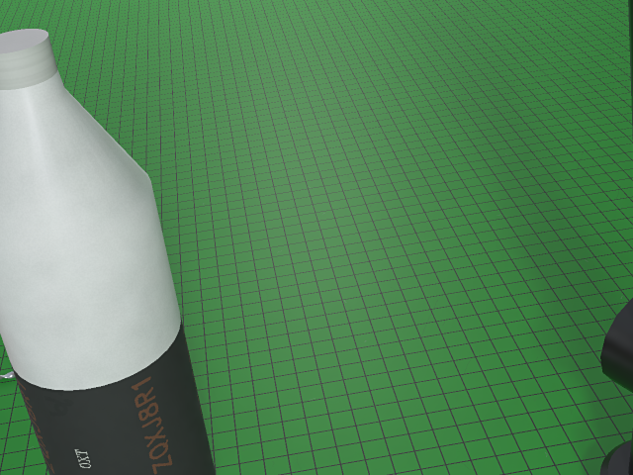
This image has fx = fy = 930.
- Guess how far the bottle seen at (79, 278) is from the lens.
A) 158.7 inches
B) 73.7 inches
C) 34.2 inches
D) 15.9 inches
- D)
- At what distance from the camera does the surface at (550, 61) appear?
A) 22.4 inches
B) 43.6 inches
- B)
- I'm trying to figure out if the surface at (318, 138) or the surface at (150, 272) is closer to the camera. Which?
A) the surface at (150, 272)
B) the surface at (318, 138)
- A)
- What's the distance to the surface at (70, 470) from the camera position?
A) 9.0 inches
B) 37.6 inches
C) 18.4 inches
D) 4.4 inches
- C)
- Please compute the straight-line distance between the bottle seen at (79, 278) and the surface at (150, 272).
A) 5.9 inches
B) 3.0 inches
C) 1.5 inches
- C)
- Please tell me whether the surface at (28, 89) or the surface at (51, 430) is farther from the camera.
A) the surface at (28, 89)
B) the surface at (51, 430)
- B)
